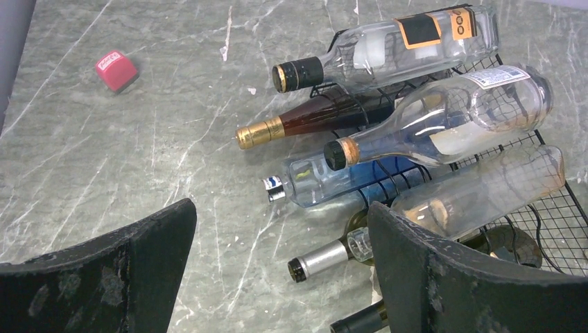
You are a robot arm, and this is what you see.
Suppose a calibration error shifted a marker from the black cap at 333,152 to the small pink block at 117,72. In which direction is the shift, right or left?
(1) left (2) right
1
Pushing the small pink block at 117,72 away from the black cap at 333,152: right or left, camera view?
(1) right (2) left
2
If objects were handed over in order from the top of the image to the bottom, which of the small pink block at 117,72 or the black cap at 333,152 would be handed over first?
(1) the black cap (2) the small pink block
2
